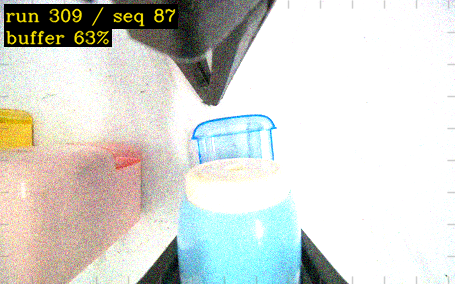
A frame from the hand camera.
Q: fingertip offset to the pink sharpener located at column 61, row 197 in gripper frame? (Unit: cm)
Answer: Seen from the gripper's frame, the fingertips reach the pink sharpener located at column 61, row 197 by moving 8.2cm to the left, 3.1cm up and 0.5cm back.
